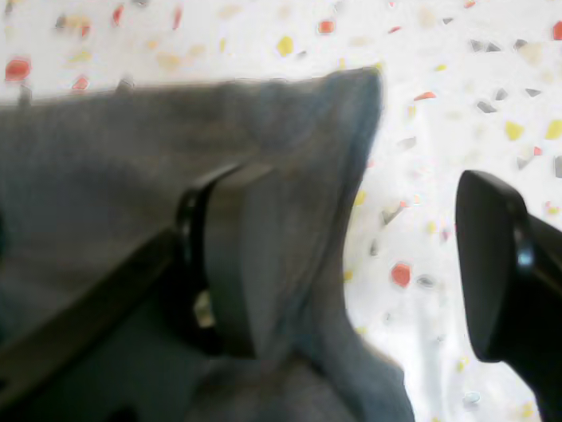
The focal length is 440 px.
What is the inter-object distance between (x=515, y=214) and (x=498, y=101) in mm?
191

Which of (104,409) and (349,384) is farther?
(349,384)

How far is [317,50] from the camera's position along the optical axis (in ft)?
0.839

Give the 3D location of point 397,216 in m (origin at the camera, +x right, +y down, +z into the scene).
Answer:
(0.066, 0.003, 0.238)

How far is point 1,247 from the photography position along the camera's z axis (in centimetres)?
25.2

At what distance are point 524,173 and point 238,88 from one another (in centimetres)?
16.8

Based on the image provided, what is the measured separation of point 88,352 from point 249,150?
0.188 m

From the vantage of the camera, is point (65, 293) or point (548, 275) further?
point (65, 293)

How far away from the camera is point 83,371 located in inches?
2.58

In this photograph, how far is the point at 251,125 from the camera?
24.7 cm

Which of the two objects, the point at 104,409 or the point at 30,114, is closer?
the point at 104,409

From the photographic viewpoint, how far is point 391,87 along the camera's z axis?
0.248 meters

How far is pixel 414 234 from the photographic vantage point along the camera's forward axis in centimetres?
23.6

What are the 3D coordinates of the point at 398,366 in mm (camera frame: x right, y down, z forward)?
(63, 84, 225)

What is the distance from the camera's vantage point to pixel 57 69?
10.73 inches

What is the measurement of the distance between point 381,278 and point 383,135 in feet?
0.265

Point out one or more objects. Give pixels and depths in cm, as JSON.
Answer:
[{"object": "t-shirt", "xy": [51, 183], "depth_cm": 24.9}]

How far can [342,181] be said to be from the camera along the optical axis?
0.780 ft
